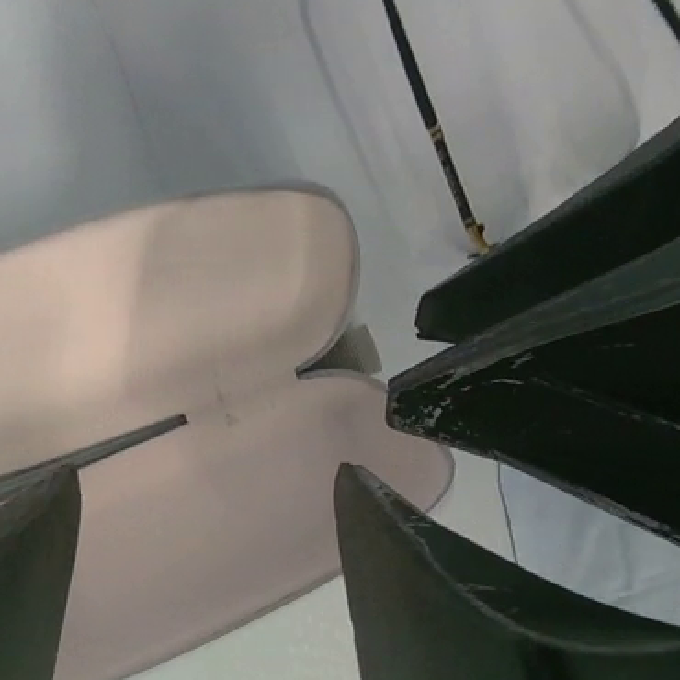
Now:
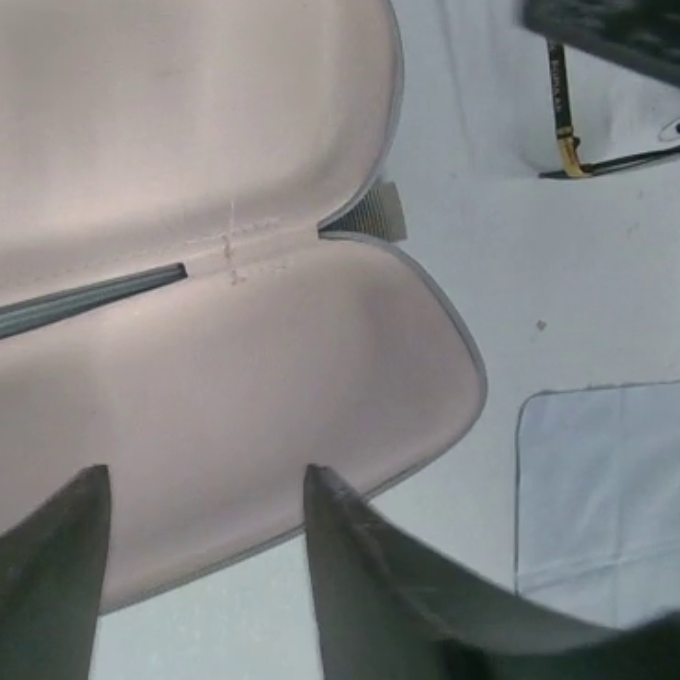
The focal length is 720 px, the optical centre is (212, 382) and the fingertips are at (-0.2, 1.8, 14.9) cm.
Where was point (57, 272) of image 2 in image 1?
[80, 433]
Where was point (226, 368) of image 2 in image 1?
[230, 494]
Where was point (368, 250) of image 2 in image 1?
[343, 383]
